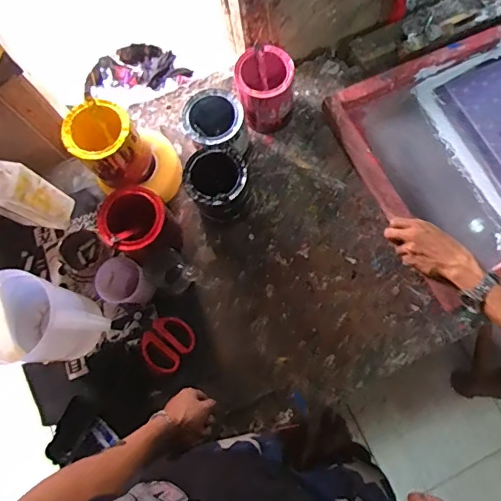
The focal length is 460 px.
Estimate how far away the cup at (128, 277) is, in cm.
81.9
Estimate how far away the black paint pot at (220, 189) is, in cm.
86.1
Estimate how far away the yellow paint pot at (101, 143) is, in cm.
81.1
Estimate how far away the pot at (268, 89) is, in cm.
91.2
